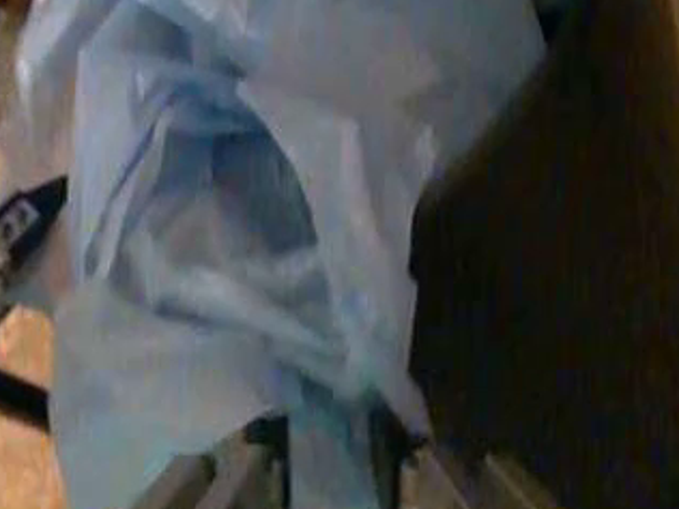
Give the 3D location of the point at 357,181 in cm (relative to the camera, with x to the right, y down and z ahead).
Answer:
(0.5, -1.6, 19.8)

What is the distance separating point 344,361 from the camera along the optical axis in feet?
0.671

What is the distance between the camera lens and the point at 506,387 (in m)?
0.252

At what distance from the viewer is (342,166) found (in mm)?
197

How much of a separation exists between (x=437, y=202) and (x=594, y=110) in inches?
2.16

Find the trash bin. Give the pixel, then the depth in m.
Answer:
(585, 200), 0.228 m

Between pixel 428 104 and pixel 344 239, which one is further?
pixel 428 104

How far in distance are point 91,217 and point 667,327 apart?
22.6cm

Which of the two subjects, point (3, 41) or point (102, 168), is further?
point (3, 41)

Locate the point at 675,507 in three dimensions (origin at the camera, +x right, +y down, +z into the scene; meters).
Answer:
(0.164, 0.093, 0.358)

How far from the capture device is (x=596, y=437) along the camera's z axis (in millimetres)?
289

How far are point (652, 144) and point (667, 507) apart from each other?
0.167m

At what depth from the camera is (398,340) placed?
197 millimetres

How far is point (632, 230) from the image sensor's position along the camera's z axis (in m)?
0.249

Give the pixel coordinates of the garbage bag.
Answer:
[263, 67]

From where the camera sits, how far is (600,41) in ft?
0.679

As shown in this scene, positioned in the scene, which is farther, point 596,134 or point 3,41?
point 3,41

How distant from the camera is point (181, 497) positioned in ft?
0.500

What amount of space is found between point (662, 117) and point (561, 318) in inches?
2.48
